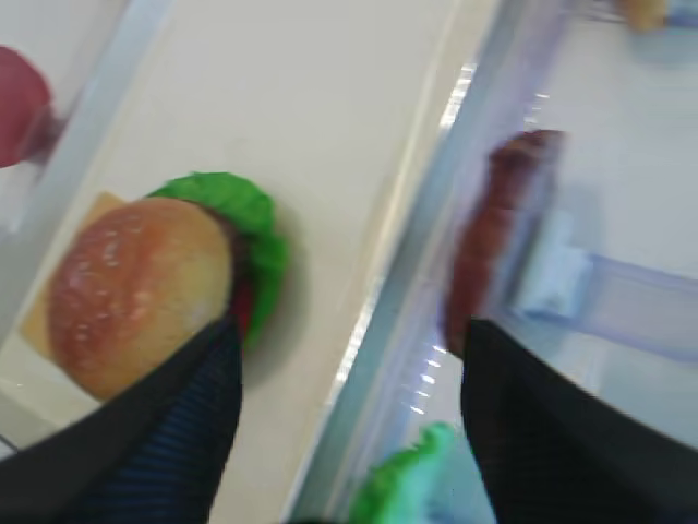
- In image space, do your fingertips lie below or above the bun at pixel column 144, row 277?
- below
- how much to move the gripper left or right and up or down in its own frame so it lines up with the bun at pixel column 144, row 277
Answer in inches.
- 3.7in left / 1.5in down
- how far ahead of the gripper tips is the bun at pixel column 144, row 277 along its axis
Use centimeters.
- about 12.1cm
